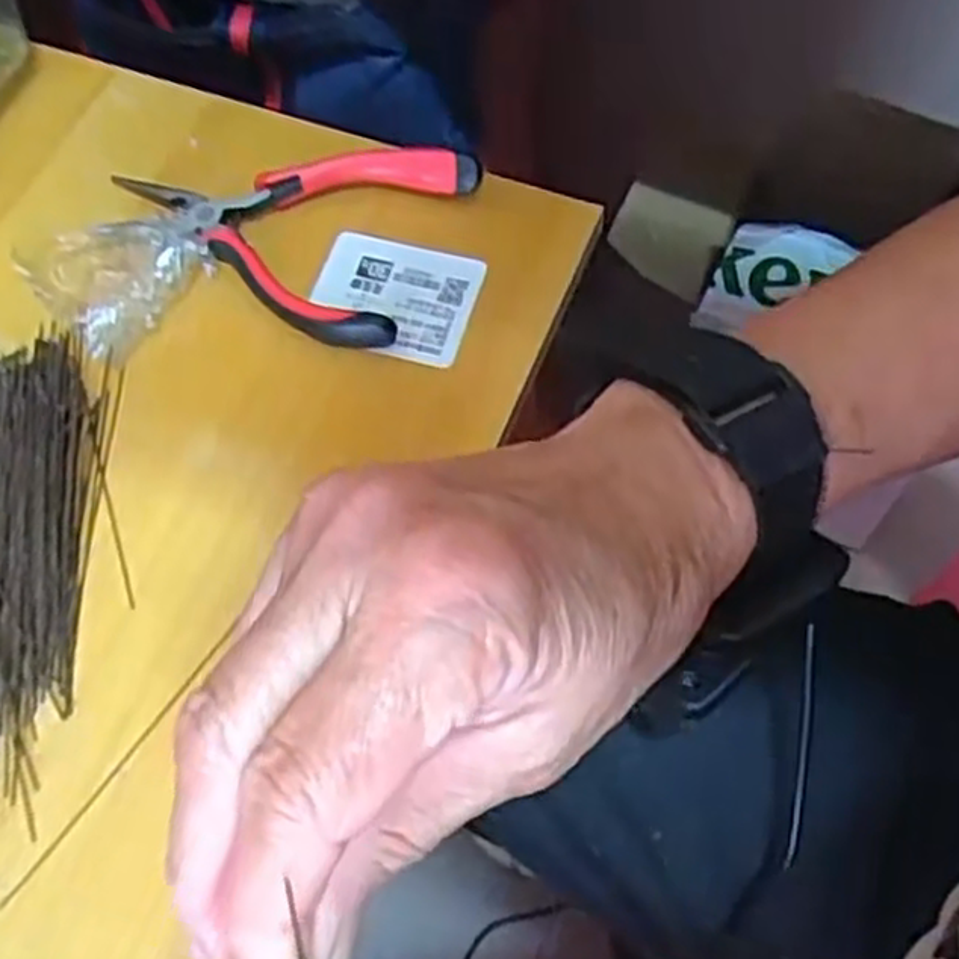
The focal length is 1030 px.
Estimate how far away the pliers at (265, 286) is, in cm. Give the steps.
Edge pixels: (143, 198), (479, 165)
Physical size parallel to the image plane ≈ 12.6 cm
Size in the image = √((479 - 143)² + (198 - 165)²) = 338 px
Depth = focal length × physical size / size in the image = 1030 × 12.6 / 338 = 38.4 cm
